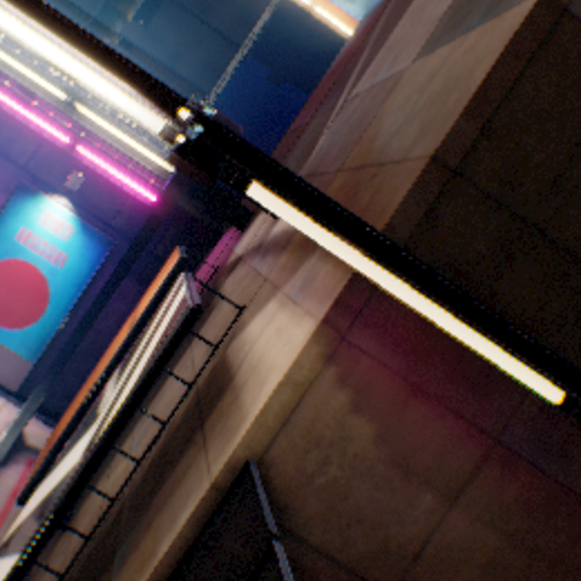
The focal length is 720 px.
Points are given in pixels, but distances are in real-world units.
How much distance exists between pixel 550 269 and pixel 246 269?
5088mm

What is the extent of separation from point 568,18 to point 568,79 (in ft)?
1.49

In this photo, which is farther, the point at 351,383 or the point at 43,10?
the point at 351,383

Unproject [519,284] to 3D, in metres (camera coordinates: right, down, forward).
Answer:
(1.75, -0.06, 5.76)

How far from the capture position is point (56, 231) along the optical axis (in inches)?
645

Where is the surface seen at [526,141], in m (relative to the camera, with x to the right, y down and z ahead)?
(1.78, -1.16, 5.62)

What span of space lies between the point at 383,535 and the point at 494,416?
1277 mm

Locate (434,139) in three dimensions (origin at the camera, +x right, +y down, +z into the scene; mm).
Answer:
(1111, -1201, 5681)

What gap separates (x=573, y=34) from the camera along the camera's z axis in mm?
5569

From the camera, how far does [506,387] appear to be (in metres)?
5.85

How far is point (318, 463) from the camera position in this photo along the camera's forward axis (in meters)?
5.67

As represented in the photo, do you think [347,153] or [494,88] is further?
[347,153]

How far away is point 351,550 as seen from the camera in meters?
5.81

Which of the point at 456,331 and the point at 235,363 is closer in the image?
the point at 456,331

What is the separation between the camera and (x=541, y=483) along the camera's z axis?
6004 millimetres

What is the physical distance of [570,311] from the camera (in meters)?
5.86

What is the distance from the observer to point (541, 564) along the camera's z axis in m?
6.10

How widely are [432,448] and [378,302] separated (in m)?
1.23

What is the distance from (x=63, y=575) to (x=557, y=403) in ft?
22.1

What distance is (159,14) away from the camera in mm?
35744

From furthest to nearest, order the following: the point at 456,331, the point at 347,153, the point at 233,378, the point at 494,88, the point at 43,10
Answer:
1. the point at 347,153
2. the point at 233,378
3. the point at 494,88
4. the point at 456,331
5. the point at 43,10

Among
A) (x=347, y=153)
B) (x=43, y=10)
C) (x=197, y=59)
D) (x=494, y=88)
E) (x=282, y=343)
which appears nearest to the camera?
(x=43, y=10)

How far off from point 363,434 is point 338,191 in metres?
3.00
